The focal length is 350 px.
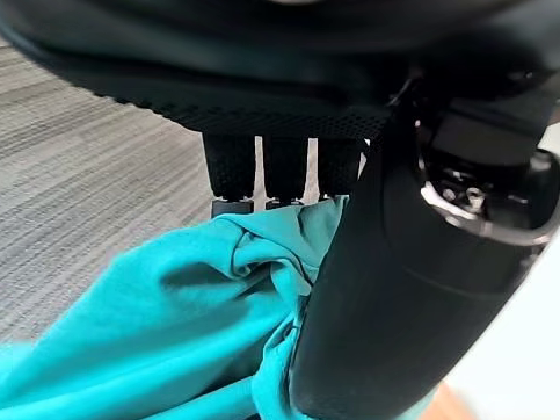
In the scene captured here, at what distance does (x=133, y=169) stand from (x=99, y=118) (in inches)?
4.39

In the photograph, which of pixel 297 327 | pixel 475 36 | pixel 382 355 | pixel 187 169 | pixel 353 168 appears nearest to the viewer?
pixel 475 36

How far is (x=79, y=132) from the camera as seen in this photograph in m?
0.67

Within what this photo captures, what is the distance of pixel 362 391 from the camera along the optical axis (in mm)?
74

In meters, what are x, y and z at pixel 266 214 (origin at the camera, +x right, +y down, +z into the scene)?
(-0.004, 0.001, 0.111)

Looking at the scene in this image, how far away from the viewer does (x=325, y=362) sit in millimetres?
75

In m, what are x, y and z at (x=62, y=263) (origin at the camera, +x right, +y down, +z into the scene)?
(-0.317, 0.079, 0.568)

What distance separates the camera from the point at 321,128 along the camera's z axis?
0.306ft

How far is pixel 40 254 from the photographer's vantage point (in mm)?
556

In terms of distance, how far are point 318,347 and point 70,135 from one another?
2.299 ft

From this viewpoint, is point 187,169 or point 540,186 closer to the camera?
point 540,186

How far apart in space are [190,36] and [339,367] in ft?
0.22

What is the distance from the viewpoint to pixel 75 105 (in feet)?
2.24

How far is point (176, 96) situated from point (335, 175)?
0.258 feet

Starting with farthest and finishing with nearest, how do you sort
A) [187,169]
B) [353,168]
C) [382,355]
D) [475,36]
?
[187,169] → [353,168] → [382,355] → [475,36]

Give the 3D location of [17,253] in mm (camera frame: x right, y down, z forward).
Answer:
(-359, 60, 541)

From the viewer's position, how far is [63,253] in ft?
1.88

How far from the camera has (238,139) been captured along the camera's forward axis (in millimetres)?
125

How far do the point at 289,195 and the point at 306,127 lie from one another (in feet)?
0.17

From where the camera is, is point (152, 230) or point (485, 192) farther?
point (152, 230)

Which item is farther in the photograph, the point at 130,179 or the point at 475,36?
the point at 130,179

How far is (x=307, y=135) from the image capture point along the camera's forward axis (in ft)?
0.32

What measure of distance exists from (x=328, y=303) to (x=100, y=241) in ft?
2.03
